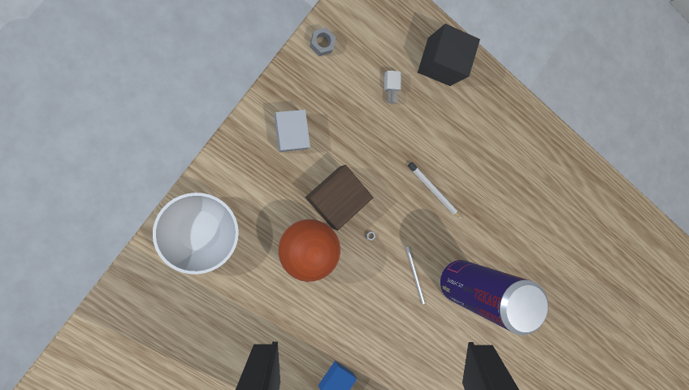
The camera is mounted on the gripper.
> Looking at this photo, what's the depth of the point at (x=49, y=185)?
48.8 inches
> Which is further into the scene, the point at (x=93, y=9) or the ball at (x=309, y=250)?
the point at (x=93, y=9)
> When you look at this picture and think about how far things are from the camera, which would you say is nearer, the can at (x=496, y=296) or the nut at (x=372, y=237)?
the can
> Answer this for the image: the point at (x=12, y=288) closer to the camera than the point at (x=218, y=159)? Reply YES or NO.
NO
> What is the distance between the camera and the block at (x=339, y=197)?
18.4 inches
